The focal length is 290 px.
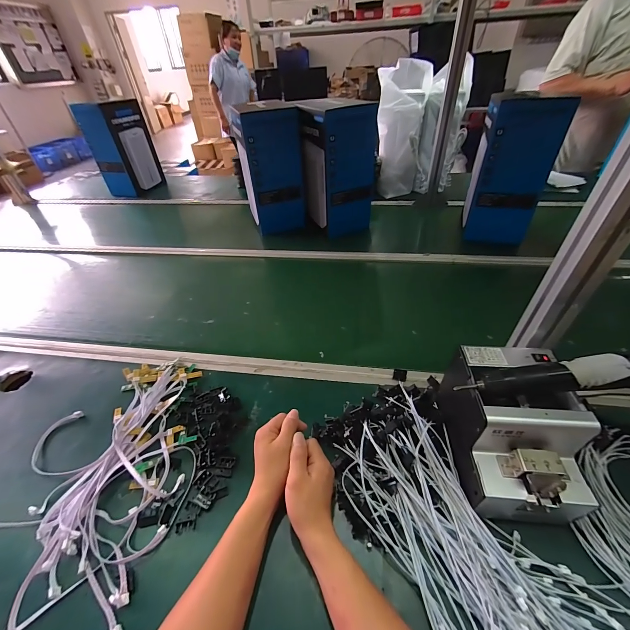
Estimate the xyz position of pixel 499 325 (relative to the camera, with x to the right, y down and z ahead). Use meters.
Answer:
(0.410, 0.023, 0.649)

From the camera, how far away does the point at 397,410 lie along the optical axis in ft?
1.554

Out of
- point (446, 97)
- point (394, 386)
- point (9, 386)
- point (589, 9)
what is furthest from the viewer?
point (589, 9)

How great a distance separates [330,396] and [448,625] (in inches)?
12.08

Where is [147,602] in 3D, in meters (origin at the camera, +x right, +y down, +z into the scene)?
(-0.201, 0.344, 0.350)

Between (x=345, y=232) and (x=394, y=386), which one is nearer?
(x=394, y=386)

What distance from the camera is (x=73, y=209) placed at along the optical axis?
1621 millimetres

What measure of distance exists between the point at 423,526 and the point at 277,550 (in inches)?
7.39

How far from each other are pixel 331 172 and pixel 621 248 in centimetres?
73.1

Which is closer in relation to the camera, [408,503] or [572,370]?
[572,370]

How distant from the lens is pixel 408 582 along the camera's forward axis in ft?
1.126

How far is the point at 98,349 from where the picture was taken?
2.150ft

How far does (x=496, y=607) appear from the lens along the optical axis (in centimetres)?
31.0

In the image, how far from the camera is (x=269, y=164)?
0.933 meters

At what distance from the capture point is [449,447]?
0.432 metres

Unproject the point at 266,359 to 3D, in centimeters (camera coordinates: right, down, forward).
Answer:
(-10.0, 9.4, 60.9)

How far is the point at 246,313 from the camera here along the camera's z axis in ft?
2.425

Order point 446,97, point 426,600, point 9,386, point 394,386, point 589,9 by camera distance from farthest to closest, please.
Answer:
point 589,9 → point 446,97 → point 9,386 → point 394,386 → point 426,600

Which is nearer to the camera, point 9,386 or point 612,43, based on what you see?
point 9,386

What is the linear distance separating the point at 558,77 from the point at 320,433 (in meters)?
1.732

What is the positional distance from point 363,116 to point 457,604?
979 mm

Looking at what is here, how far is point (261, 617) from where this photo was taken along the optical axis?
0.334 m

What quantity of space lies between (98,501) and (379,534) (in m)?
0.400
